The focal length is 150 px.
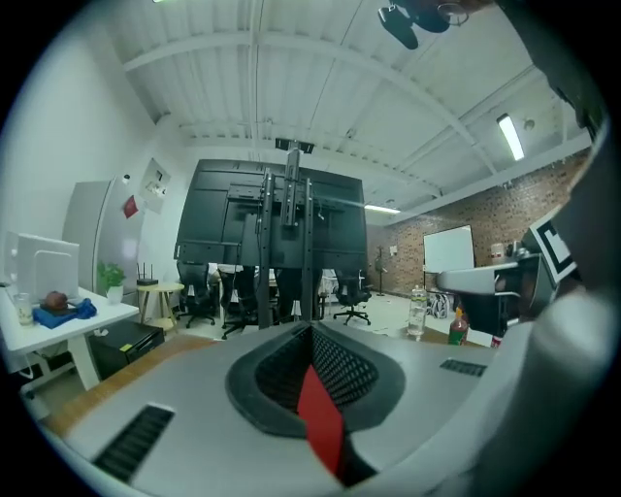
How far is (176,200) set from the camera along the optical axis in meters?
2.070

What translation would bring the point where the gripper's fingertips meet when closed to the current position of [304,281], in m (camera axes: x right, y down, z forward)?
(-0.034, 0.138, 0.718)

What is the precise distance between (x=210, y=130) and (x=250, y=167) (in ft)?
7.285

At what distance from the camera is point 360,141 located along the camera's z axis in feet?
7.825

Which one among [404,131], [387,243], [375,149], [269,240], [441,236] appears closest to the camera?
[269,240]

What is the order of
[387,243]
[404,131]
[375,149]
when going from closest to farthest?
[404,131] → [375,149] → [387,243]

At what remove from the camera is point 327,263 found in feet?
3.241

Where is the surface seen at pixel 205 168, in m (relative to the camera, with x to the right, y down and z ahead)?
(-0.812, -0.624, 0.931)

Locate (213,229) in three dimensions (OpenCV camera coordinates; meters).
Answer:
(-0.634, -0.122, 0.881)

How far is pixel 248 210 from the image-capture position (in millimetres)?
948

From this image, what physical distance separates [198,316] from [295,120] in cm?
426.3

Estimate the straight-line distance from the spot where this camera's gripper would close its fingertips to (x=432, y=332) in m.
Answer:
0.773

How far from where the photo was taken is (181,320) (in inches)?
88.43

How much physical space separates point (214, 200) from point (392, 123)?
9.550ft

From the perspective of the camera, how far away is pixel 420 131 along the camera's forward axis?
6.101ft

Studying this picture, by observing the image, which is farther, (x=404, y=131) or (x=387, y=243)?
(x=387, y=243)

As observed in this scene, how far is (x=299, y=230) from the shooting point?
38.07 inches

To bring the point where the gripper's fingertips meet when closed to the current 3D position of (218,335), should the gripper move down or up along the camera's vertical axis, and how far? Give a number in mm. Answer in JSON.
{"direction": "down", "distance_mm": 1461}

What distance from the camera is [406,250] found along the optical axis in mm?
4946

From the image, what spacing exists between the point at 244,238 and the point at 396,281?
19.378ft

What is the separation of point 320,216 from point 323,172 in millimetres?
516

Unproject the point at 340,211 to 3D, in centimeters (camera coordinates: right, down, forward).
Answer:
(22.2, -26.0, 101.3)

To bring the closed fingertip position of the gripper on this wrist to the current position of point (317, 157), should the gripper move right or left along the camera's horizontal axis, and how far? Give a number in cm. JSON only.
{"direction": "right", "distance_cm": 17.3}

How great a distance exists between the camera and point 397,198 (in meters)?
4.551

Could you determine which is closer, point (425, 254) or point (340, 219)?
point (340, 219)

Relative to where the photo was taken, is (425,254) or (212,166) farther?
(425,254)

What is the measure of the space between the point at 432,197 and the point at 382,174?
2739mm
